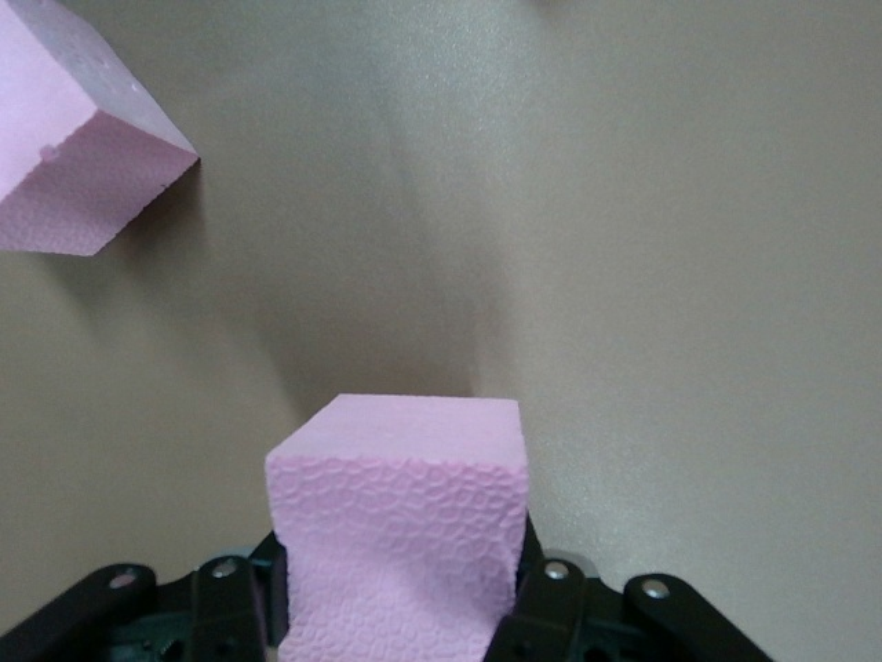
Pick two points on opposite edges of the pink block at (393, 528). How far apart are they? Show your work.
Real size ≈ 5.6 cm
Endpoints: (274, 528), (524, 528)
Size in pixels = 524 - 274 = 250 px
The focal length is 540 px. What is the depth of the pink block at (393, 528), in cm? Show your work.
Depth = focal length * real size / size in pixels = 540 * 5.6 / 250 = 12.1 cm
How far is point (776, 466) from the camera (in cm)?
21.1
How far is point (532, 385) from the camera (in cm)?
21.1
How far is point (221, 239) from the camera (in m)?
0.21
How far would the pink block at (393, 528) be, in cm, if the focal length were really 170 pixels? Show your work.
Depth = focal length * real size / size in pixels = 170 * 5.6 / 250 = 3.8 cm
